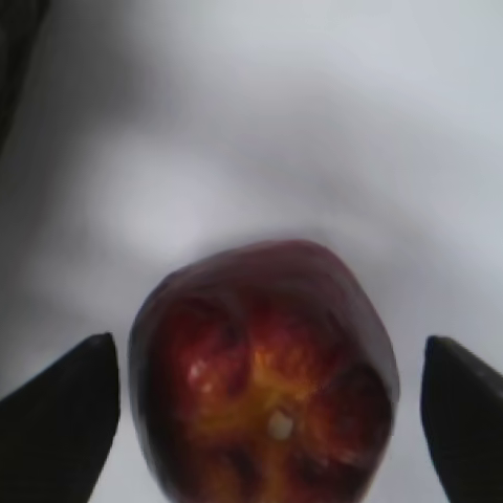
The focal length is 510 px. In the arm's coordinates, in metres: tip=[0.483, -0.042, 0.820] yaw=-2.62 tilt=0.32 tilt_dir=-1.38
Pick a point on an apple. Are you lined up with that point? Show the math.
Apple: at (262, 368)
Where the gripper would land: (270, 376)
Offset right in the picture ~ -0.004 m
Offset up in the picture ~ 0.008 m
Picture right, in the arm's axes = (cos(yaw), sin(yaw)) = (cos(-2.62), sin(-2.62)) = (-0.867, -0.498)
Picture up, in the arm's axes = (-sin(yaw), cos(yaw)) = (0.498, -0.867)
Move = offset right * picture right + offset up * picture up = -0.004 * (-0.867, -0.498) + 0.008 * (0.498, -0.867) = (0.007, -0.005) m
Goal = tip + move = (0.483, -0.042) + (0.007, -0.005) = (0.490, -0.047) m
Distance to move = sqrt(0.007**2 + (-0.005)**2) = 0.009 m
Lined up (within 0.02 m)? 0.009 < 0.02, so yes
